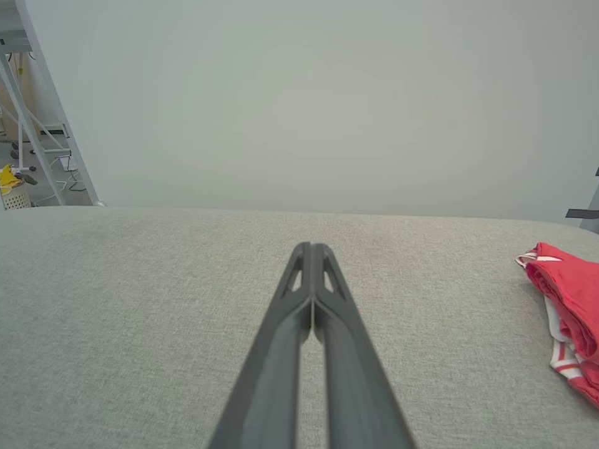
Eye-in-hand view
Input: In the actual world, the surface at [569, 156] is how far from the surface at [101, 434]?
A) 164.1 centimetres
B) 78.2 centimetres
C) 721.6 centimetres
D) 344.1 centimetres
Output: B
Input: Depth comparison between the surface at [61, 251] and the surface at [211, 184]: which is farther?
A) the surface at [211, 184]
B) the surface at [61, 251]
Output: A
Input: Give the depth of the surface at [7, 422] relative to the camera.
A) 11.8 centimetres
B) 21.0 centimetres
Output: B
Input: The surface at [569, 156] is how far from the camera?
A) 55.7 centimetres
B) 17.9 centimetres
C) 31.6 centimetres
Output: A
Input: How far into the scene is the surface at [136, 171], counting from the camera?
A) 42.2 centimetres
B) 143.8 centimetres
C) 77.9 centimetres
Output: C
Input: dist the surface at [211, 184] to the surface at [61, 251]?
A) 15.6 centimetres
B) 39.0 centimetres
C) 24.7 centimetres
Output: B
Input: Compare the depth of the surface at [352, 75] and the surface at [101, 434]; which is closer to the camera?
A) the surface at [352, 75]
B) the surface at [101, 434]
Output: B
